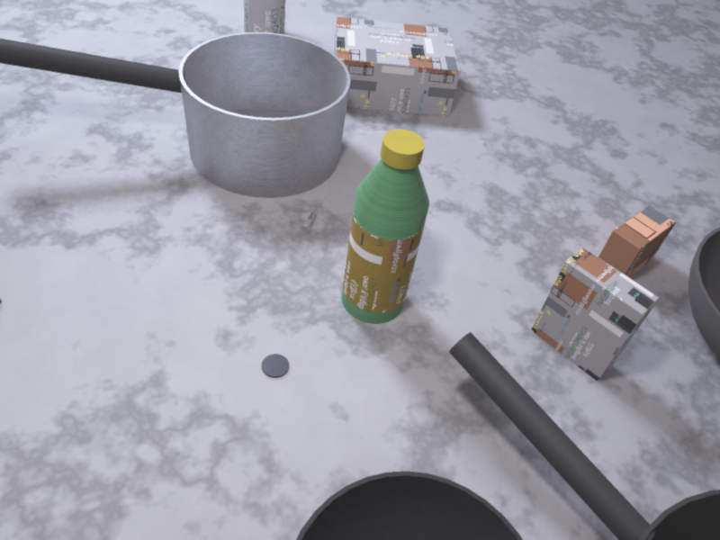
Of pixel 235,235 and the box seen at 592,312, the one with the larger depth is pixel 235,235.
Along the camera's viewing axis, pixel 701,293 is 51.5 centimetres out.
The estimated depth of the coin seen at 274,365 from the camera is 49.7 centimetres.
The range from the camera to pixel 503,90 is 84.8 centimetres.
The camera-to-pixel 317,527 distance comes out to 37.4 centimetres.
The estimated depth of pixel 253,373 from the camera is 49.2 centimetres.
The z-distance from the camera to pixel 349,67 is 73.4 centimetres.
